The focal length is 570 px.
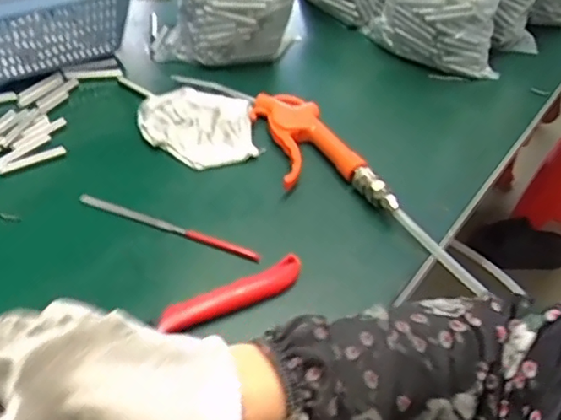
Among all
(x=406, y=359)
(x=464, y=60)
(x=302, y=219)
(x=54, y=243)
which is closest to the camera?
(x=406, y=359)

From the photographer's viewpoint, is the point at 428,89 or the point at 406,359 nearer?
the point at 406,359

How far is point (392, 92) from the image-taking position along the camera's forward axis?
2.541 feet

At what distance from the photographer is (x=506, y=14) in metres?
0.729

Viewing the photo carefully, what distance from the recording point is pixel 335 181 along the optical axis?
1.740ft

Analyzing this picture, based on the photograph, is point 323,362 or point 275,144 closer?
point 323,362

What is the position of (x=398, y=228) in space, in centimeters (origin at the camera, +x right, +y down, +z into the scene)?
(10.2, 1.6, 49.1)

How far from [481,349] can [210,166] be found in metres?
0.304

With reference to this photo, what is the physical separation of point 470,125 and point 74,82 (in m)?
0.490

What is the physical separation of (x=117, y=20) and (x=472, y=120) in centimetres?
45.2

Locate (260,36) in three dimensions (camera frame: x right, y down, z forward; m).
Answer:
(-0.022, -0.194, 0.632)

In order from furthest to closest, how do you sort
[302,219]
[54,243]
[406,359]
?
[302,219] > [54,243] > [406,359]

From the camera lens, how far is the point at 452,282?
483 millimetres

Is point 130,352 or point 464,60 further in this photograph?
point 464,60

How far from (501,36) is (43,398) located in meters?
0.714

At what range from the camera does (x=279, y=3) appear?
61.0 centimetres

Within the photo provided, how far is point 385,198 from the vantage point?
19.48 inches

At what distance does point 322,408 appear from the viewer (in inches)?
10.39

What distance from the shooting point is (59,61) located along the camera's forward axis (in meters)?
0.593

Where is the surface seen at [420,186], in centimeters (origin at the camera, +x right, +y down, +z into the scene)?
(21.7, -3.6, 88.1)

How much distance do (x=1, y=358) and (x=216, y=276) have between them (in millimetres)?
211

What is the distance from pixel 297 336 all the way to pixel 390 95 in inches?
21.96

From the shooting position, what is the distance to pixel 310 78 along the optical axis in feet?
2.779
